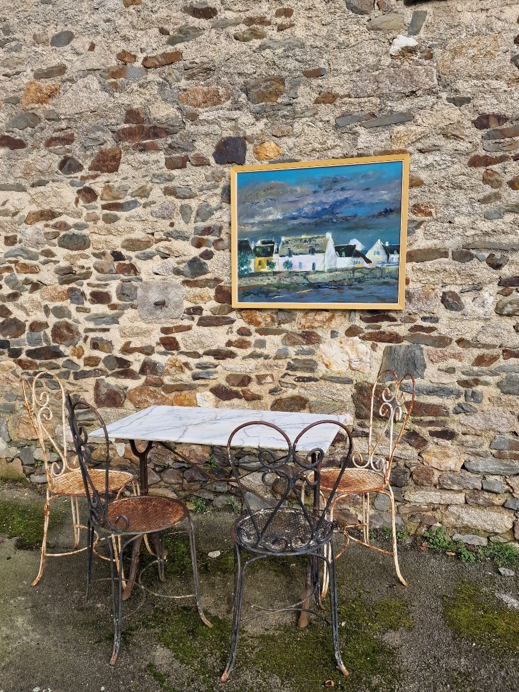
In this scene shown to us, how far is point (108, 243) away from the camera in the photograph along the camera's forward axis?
309cm

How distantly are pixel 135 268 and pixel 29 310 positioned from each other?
2.70ft

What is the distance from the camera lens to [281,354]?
9.55 ft

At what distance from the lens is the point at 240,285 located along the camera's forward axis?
2.89m

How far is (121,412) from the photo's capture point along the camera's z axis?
3.22 meters

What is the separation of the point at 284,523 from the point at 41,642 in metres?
1.09

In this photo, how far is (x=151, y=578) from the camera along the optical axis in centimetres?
243

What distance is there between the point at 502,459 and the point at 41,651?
2.29 metres

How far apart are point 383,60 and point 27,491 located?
335cm

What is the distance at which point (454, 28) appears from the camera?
2.46 metres

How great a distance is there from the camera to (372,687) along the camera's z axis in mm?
1771

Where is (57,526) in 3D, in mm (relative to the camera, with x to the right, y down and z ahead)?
(-1175, 1050, 2941)

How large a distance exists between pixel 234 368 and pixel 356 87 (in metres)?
1.65

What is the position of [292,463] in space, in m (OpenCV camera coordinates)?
(0.19, 0.69, 2.96)

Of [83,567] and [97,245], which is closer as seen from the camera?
[83,567]

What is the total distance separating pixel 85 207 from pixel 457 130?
7.05ft

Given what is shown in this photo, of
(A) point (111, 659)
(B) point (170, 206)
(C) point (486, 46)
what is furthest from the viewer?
(B) point (170, 206)

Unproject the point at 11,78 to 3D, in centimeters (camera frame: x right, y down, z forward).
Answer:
(-155, -167, 315)

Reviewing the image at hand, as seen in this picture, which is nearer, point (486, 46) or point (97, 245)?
point (486, 46)

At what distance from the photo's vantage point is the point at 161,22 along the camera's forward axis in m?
2.86

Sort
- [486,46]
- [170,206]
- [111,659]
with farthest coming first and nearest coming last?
[170,206] > [486,46] > [111,659]

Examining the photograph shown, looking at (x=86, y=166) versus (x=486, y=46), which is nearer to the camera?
(x=486, y=46)

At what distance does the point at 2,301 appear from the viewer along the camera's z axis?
3.34 meters
